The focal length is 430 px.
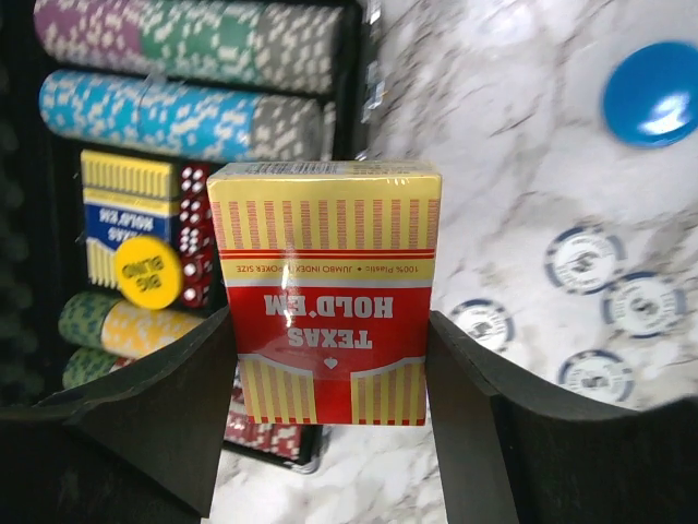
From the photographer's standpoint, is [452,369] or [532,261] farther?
[532,261]

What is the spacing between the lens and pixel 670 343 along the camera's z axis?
245 mm

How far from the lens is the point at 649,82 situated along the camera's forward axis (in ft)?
0.69

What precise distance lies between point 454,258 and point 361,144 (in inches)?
3.55

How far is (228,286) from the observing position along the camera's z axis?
0.13 metres

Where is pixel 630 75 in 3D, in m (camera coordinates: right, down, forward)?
(0.141, -0.097, 0.213)

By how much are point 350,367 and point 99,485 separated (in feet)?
0.28

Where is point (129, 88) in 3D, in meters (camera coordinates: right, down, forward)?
(-0.126, -0.101, 0.239)

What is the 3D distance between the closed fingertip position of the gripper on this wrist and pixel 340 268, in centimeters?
3.0

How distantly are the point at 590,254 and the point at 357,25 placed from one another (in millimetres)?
177

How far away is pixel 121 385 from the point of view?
0.08 m

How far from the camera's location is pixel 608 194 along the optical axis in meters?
0.23

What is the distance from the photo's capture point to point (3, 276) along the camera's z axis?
0.28 metres

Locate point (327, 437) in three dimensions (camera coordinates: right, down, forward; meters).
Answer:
(-0.018, 0.128, 0.321)

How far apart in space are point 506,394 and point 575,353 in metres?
0.21

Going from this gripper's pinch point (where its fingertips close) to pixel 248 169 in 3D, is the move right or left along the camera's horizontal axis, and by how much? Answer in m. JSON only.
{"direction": "left", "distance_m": 0.024}

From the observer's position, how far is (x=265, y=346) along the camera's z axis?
140 mm

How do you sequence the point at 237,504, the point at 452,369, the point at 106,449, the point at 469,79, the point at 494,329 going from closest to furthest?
the point at 106,449 < the point at 452,369 < the point at 469,79 < the point at 494,329 < the point at 237,504

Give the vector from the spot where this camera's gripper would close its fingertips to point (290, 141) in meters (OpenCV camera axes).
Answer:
(-0.025, -0.083, 0.070)

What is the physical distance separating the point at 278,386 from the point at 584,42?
22.4cm

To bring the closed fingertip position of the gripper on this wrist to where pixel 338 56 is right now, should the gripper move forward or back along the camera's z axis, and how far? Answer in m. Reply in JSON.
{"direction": "forward", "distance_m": 0.059}

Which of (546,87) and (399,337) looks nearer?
(399,337)

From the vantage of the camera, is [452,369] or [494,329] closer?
[452,369]

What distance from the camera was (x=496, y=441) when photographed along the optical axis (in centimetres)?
7.3

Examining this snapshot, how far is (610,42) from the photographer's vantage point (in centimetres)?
21.4

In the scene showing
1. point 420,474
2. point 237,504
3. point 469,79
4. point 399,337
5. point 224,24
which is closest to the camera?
point 399,337

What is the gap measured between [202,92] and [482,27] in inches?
6.12
